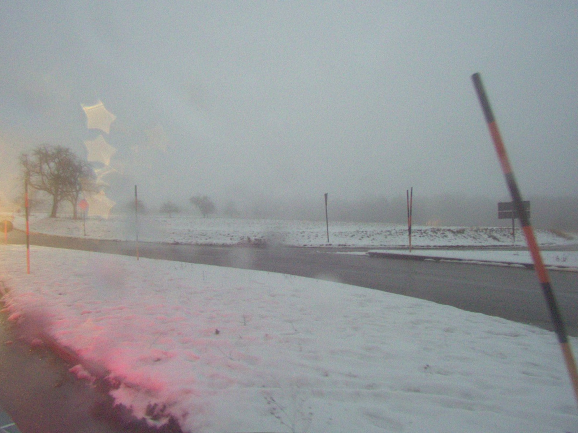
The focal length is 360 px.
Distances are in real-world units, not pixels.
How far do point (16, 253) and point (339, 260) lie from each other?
39.2 feet

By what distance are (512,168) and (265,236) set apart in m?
21.5

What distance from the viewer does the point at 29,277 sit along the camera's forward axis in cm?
783

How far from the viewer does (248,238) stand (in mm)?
23449

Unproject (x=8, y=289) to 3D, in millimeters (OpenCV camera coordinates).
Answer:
(-5611, 1423, 6853)

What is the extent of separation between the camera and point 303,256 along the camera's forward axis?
13406 mm

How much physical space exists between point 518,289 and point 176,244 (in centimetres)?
1764

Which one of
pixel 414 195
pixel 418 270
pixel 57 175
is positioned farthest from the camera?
pixel 57 175

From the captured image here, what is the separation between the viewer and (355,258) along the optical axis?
1260 cm

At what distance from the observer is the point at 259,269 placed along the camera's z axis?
10.1 meters

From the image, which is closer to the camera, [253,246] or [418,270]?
[418,270]

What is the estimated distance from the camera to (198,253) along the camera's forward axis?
14741 millimetres

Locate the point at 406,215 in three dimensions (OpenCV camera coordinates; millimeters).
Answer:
(4327, -14, 13635)

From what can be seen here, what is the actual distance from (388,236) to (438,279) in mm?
15757

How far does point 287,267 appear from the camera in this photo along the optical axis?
1037 centimetres

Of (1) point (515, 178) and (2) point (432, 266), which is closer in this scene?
(1) point (515, 178)

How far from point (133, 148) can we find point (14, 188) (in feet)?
163

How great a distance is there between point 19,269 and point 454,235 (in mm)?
26508

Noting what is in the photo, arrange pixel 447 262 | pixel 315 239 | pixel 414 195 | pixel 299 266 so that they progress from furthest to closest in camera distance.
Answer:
pixel 315 239 > pixel 414 195 > pixel 447 262 > pixel 299 266

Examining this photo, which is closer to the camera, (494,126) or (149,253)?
(494,126)

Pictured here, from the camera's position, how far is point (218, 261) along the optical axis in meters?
12.0

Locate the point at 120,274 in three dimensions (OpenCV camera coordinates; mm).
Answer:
(-3736, 1246, 7755)

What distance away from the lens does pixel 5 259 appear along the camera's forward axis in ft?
37.2
